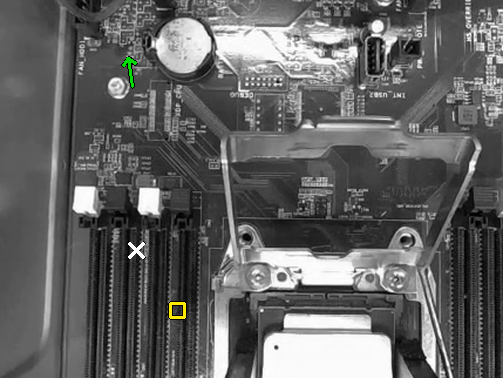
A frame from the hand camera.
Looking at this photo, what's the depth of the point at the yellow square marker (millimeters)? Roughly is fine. 161 mm
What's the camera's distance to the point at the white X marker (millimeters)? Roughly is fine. 162 mm
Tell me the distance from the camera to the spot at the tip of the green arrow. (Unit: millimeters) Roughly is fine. 168 mm
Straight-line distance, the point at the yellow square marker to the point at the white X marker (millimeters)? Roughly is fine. 25 mm
